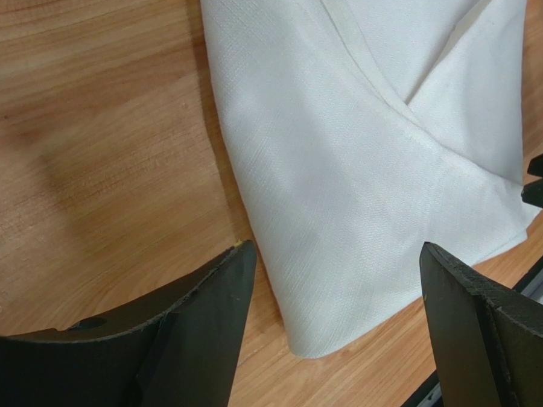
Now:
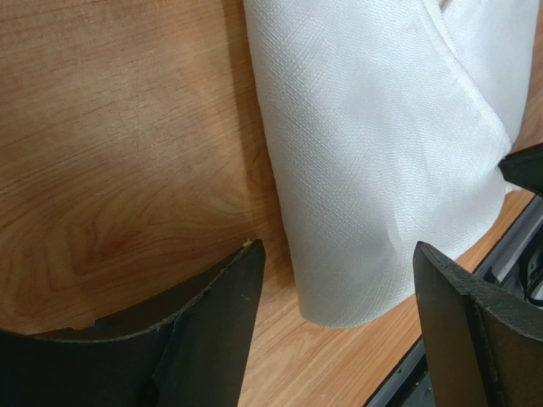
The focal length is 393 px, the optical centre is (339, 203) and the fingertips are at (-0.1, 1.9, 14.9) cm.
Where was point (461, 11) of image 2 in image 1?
[429, 96]
